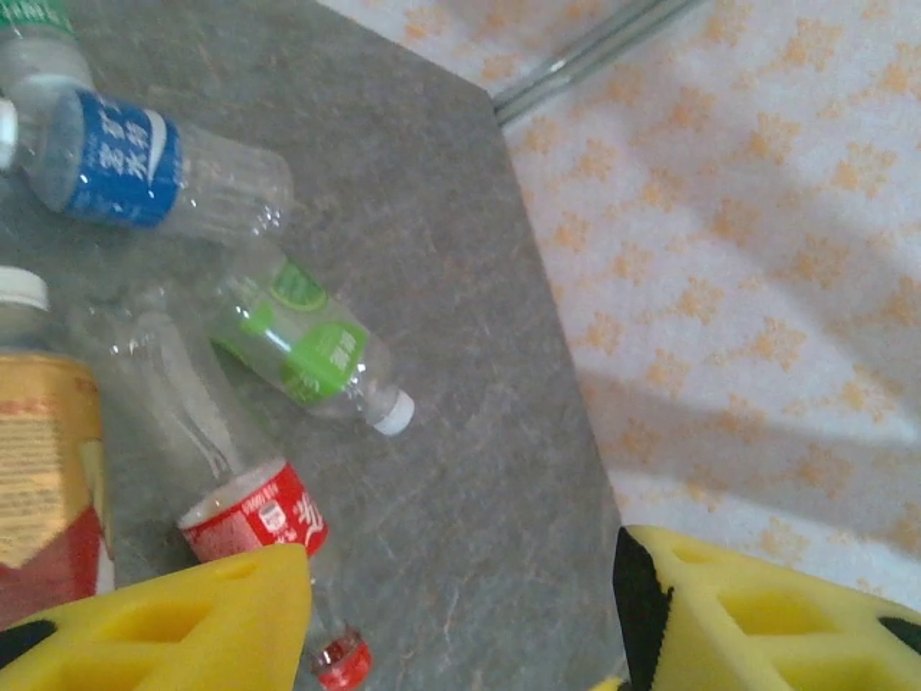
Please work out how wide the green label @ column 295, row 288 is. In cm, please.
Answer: 3.2 cm
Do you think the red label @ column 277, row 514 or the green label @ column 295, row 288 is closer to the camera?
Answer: The red label
